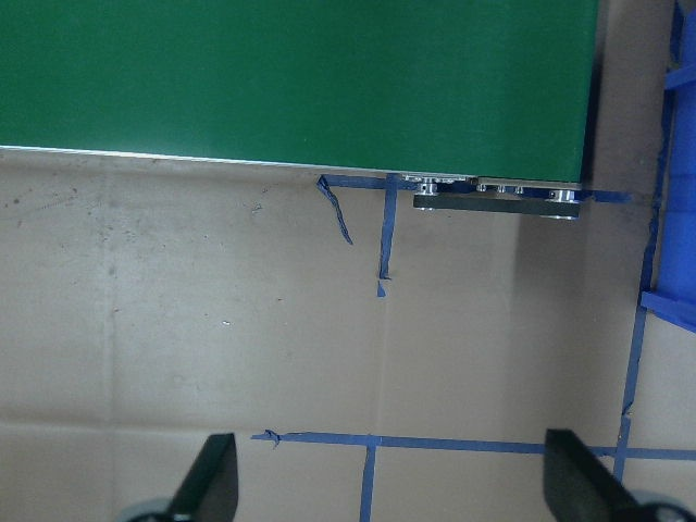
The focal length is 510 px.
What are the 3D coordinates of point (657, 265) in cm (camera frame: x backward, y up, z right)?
(-45.9, -0.4, 27.9)

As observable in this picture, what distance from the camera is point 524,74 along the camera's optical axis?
372 mm

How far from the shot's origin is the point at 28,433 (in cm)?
47.3

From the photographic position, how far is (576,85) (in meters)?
0.37

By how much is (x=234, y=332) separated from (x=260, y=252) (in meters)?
0.08

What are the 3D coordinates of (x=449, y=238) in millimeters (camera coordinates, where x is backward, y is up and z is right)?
(-455, 20, 89)

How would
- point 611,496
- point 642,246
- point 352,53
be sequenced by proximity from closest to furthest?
point 611,496 → point 352,53 → point 642,246

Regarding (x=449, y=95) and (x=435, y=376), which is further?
(x=435, y=376)

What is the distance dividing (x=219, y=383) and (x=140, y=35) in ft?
0.98

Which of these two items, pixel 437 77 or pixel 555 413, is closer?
pixel 437 77

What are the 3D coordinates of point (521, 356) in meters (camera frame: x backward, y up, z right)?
(-0.469, -0.088, 0.159)

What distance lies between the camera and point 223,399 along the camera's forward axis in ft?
1.55

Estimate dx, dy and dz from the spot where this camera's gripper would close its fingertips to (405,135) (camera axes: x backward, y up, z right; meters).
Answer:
(-0.214, 0.151, 0.029)

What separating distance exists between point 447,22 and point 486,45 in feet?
0.11

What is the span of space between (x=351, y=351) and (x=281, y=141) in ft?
0.66

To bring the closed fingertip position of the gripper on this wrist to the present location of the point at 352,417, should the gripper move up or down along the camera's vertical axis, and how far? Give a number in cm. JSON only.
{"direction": "down", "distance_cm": 8.9}

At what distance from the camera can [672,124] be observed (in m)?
0.44

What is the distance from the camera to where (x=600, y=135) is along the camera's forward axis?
0.44m

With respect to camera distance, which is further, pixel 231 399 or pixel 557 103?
pixel 231 399

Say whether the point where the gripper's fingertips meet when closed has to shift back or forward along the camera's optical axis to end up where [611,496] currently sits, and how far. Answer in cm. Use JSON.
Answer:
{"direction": "back", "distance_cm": 5.0}

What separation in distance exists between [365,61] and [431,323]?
233 millimetres

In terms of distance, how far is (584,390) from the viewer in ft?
1.55

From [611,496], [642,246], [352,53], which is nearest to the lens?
[611,496]

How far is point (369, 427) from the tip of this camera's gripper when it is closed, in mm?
332

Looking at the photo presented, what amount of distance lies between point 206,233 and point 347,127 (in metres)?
0.17

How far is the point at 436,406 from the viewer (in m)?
0.47

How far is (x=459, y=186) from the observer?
1.309ft
